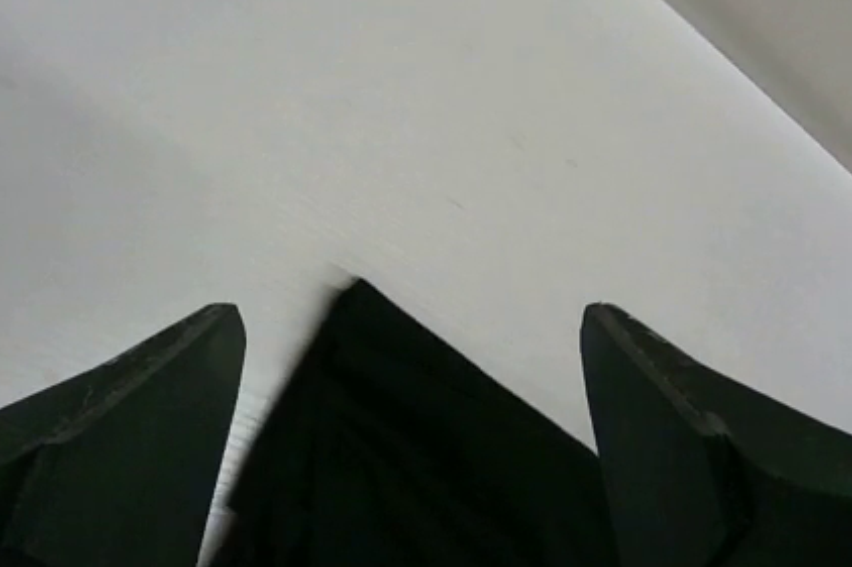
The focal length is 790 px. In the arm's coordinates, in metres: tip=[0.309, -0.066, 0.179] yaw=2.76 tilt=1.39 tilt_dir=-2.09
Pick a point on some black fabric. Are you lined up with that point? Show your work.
Black fabric: at (418, 547)
Where the gripper would land, going straight down: (124, 453)
Gap right in the image ≈ 0.121 m
Gap up in the image ≈ -0.025 m
Image right, in the arm's axes = (cos(yaw), sin(yaw)) = (cos(2.76), sin(2.76)) = (-0.928, 0.372)
Image up, in the arm's axes = (-sin(yaw), cos(yaw)) = (-0.372, -0.928)
Move = gap right × image right + gap up × image up = 0.121 × (-0.928, 0.372) + (-0.025) × (-0.372, -0.928) = (-0.103, 0.068) m
New position = tip + move = (0.309, -0.066) + (-0.103, 0.068) = (0.206, 0.002) m
Length of the move = √((-0.103)² + 0.068²) = 0.123 m
Lined up (within 0.02 m)? 0.123 ≥ 0.02, so no
